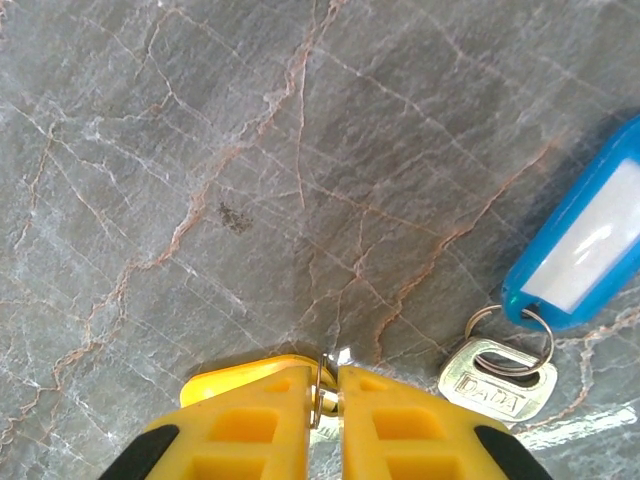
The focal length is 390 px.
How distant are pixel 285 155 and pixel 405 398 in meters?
0.06

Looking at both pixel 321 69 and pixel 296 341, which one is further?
pixel 296 341

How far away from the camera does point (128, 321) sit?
0.11 m

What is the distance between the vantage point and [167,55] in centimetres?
8.5

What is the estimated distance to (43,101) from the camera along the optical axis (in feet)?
0.31

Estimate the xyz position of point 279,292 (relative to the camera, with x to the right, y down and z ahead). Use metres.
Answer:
(-0.011, 0.014, 0.099)

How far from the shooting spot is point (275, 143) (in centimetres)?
8.6

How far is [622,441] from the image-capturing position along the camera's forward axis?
9.1 cm

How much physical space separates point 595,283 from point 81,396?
15.2 centimetres

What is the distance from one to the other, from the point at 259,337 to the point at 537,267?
0.226 feet

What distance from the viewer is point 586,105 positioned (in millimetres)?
70

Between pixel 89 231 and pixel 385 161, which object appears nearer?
pixel 385 161

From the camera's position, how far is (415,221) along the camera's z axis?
0.278 ft

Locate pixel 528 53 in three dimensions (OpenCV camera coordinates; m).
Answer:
(0.037, -0.033, 0.070)

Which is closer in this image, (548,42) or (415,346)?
(548,42)

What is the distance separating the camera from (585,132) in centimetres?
7.2

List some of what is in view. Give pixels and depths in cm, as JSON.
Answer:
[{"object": "blue tag", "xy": [590, 235], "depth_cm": 7.3}, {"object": "blue key", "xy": [497, 380], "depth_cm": 9.1}, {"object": "yellow key", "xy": [235, 378], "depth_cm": 10.7}]
